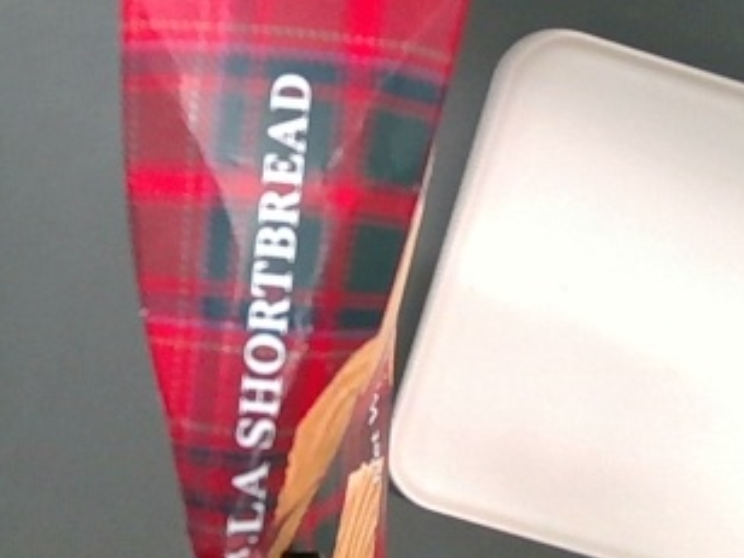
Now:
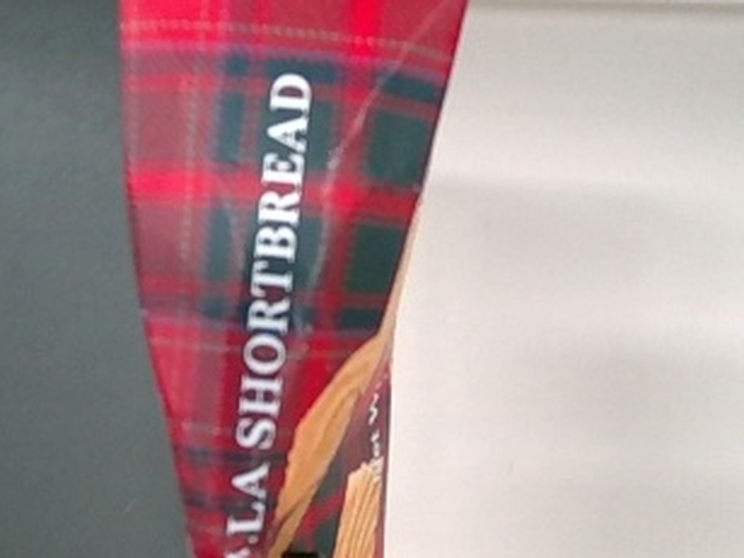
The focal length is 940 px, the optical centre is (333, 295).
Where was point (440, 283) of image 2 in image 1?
[622, 293]
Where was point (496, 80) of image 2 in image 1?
[710, 150]
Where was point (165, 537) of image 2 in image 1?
hidden
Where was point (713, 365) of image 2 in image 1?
out of view
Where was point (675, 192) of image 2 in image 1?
out of view
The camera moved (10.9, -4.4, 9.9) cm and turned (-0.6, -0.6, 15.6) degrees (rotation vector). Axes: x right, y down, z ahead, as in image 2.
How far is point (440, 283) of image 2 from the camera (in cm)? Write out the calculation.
Match in image 1: (622, 293)
Lens distortion: small
Corrected for the turn = (622, 293) rotated by (0.6, 0.6, -15.6) degrees = (620, 204)
Parallax in x = 620 − 440 = 180 px
Pixels from centre = 620 − 333 = 287 px
Depth = (focal length × move right − pixels from centre × move ahead) ÷ parallax = (940 × 10.9 − 287 × 9.9) ÷ 180 = (10246 − 2841.3) ÷ 180 = 7404.7 ÷ 180 = 41.1 cm
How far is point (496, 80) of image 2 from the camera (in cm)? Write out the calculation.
Match in image 1: (710, 150)
Lens distortion: small
Corrected for the turn = (710, 150) rotated by (0.6, 0.6, -15.6) degrees = (668, 41)
Parallax in x = 668 − 496 = 172 px
Pixels from centre = 668 − 333 = 335 px
Depth = (focal length × move right − pixels from centre × move ahead) ÷ parallax = (940 × 10.9 − 335 × 9.9) ÷ 172 = (10246 − 3316.5) ÷ 172 = 6929.5 ÷ 172 = 40.3 cm
